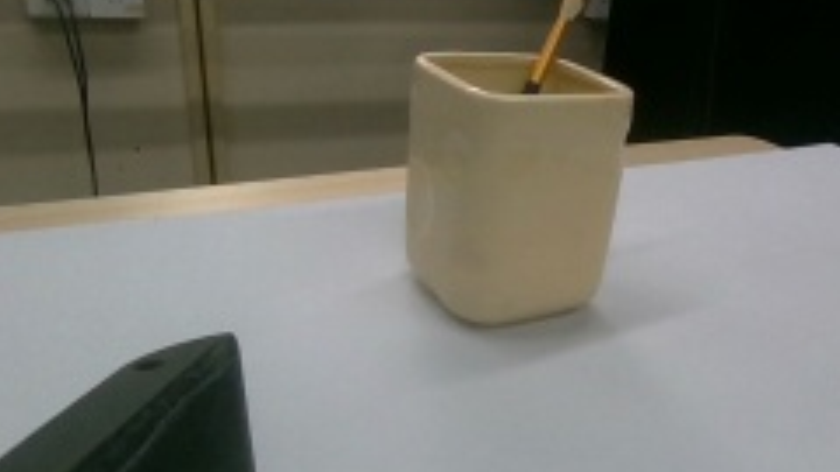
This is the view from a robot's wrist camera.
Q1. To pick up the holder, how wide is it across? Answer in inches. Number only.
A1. 3.7

